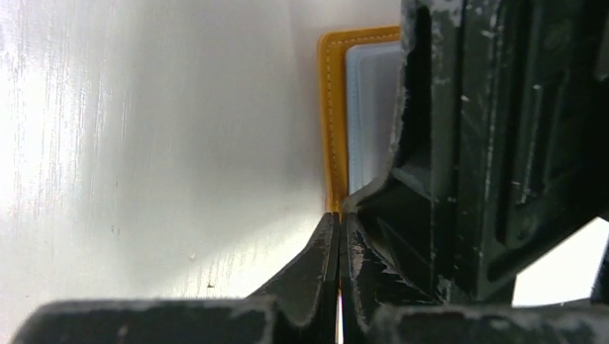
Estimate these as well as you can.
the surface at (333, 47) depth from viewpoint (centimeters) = 14.5
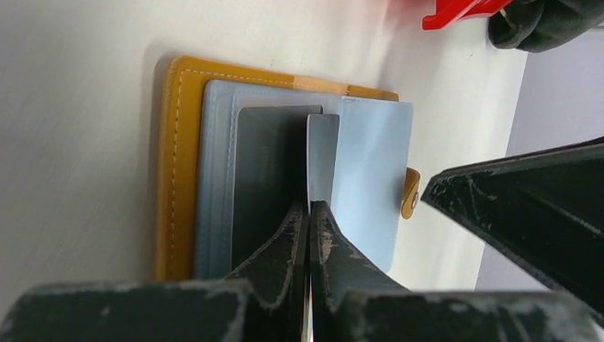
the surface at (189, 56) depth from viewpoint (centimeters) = 10.6
